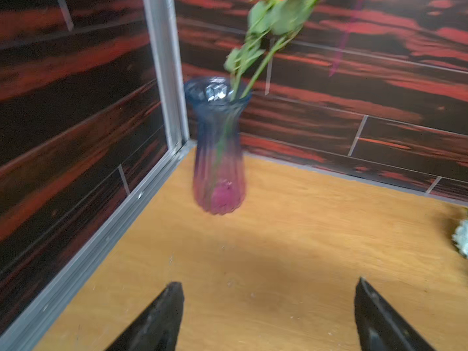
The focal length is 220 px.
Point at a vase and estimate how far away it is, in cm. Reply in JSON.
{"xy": [221, 112], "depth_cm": 31.7}
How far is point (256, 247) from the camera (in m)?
0.39
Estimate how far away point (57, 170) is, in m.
0.33
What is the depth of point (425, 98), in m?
0.43
